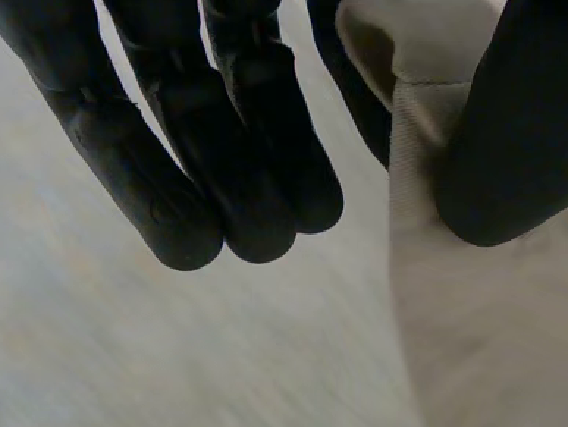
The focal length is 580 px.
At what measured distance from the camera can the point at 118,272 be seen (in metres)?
0.595

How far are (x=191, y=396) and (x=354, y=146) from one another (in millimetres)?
311

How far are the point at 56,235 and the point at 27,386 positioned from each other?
0.505ft

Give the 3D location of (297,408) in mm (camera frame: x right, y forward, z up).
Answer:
(13, 566, -197)

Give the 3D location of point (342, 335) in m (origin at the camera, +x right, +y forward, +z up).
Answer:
(0.060, 0.578, -0.125)

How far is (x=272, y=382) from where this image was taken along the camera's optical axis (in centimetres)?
57.2

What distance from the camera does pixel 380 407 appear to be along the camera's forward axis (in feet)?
1.854

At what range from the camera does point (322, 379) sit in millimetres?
570

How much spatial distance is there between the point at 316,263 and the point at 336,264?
0.021 m

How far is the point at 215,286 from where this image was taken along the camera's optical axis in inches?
23.25

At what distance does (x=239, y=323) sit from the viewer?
1.913 ft

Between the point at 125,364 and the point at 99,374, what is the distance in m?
0.028

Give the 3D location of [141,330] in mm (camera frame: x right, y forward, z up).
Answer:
(-143, 584, -119)

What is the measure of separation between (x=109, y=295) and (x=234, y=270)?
12.8 centimetres

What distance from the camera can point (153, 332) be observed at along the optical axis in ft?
1.913

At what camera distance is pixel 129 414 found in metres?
0.569

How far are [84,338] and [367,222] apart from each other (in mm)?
311

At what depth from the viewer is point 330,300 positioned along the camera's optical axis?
1.921ft
